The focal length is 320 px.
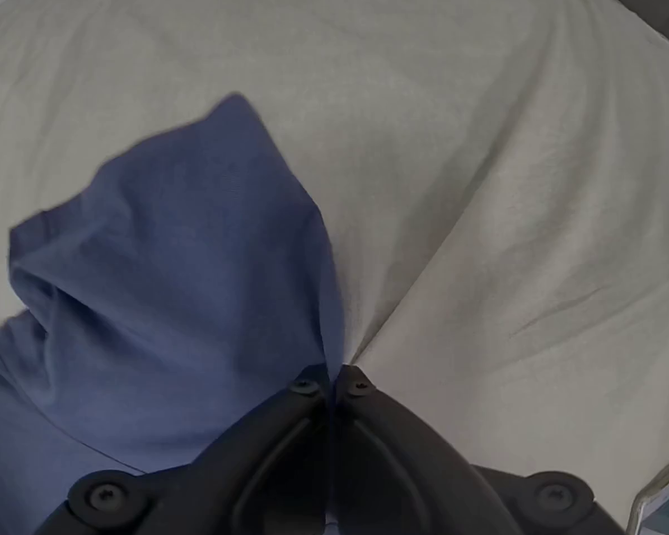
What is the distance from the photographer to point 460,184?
0.484 ft

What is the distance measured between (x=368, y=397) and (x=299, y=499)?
0.036m

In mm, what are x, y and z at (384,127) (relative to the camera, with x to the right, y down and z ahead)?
(27, -74, 158)

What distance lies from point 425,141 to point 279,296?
108 millimetres

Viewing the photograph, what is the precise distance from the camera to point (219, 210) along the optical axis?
0.147 meters

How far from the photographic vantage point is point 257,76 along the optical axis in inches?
6.66

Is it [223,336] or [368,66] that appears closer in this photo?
[223,336]

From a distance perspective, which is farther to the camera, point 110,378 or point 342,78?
point 342,78

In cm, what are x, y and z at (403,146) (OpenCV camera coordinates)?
(3.6, -6.2, 15.4)

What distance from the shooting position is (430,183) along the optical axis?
0.485ft

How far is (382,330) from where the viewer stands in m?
0.128

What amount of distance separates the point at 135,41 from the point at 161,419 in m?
0.282

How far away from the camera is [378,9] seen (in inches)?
7.75

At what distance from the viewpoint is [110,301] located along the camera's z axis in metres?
0.137

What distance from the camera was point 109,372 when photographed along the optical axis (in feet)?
0.457

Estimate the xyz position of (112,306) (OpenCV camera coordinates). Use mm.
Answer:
(-113, 23, 137)

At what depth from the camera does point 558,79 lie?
176mm

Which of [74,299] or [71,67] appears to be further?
[71,67]

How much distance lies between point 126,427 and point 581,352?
242mm

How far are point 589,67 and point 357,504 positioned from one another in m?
0.347

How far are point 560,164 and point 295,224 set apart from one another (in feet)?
0.522
